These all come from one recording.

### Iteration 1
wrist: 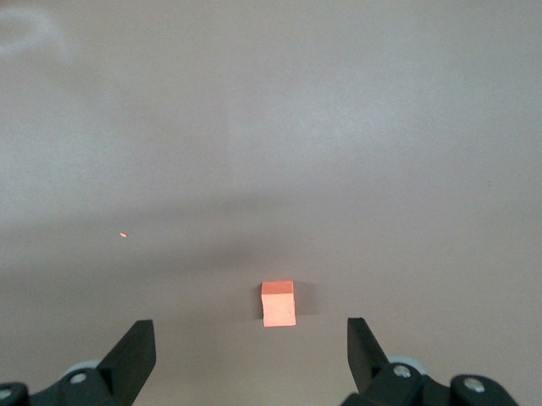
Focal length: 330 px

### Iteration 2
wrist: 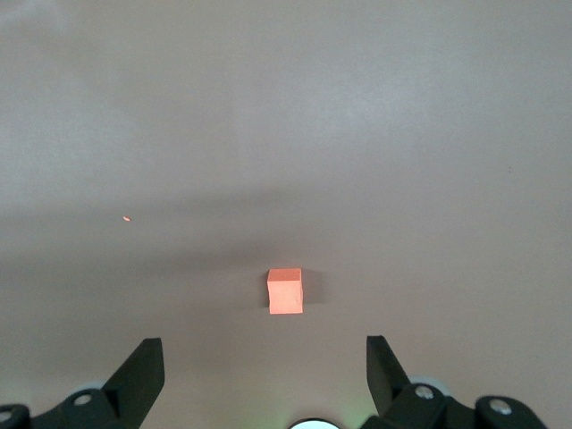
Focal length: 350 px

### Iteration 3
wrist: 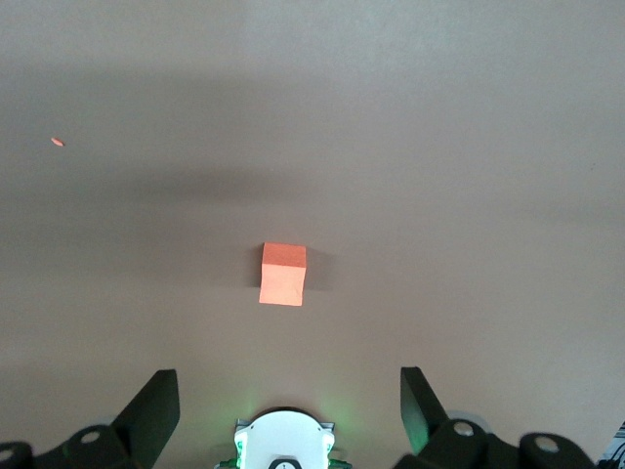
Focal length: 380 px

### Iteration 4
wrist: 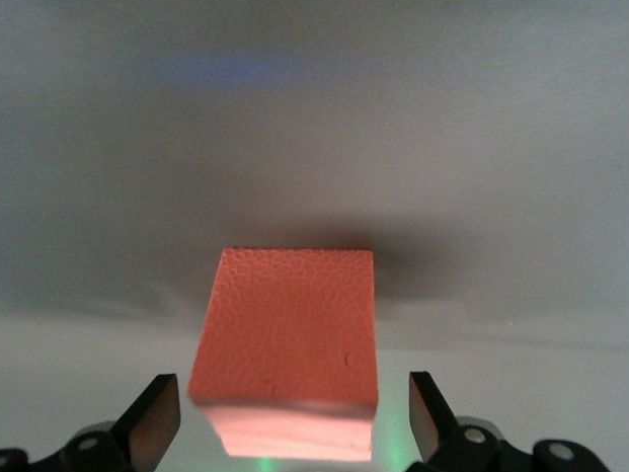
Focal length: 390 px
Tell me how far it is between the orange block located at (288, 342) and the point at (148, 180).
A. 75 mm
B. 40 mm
A.
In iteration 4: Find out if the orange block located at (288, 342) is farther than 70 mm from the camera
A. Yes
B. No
A.
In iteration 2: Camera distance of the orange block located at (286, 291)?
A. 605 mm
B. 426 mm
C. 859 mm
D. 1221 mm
A.
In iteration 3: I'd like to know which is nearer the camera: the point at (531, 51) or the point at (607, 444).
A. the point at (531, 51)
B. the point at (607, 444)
A.
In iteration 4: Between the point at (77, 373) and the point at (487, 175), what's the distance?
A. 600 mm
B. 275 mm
B.
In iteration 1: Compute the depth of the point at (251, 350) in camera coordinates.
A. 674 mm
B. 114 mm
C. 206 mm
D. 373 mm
A.
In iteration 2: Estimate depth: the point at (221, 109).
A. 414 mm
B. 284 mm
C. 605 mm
C.
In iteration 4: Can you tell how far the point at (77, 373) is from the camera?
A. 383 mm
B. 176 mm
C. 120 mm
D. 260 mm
D.
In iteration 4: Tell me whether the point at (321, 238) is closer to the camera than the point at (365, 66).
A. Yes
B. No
B.
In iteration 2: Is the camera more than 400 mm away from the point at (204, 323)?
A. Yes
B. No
A.
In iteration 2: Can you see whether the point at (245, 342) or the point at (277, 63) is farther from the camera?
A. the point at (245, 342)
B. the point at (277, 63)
A.
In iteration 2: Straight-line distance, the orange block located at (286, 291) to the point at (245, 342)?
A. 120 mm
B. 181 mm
B.
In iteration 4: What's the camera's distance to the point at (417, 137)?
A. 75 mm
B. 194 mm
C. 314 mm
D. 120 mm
D.
